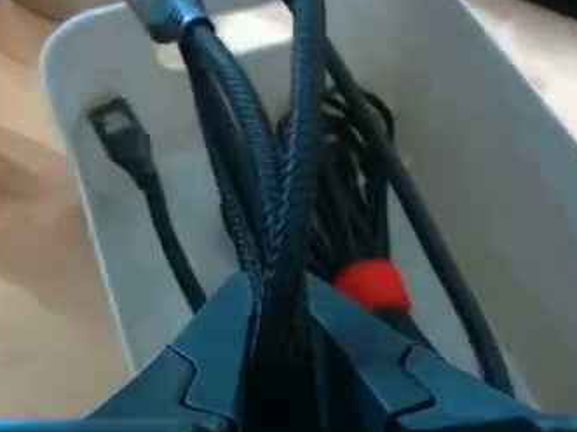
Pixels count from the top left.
pixel (199, 223) depth estimate (mm): 223
range to pixel (35, 7) (mm): 272
depth at pixel (504, 192) (mm): 205
